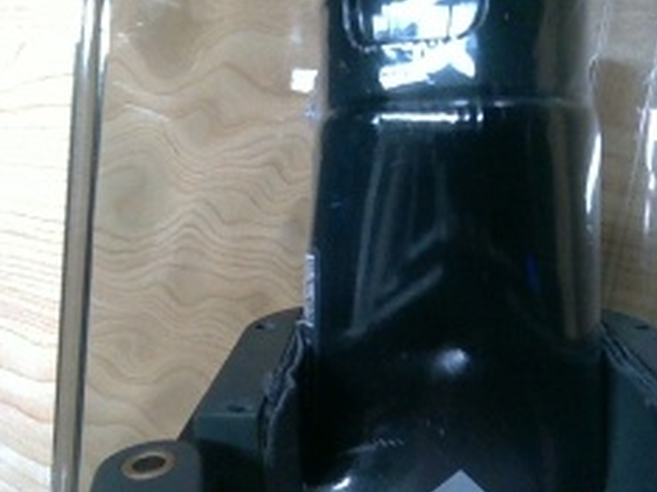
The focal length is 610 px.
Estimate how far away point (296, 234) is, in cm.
15.0
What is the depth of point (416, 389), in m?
0.08
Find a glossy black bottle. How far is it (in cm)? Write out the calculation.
Position in the image: (453, 268)
Endpoints: (307, 319), (596, 319)
Size in the image = 596 - 307 = 289 px
Actual size ≈ 4.0 cm
Distance = focal length · actual size / size in the image = 610 · 4.0 / 289 = 8.4 cm
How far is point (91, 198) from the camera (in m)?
0.19
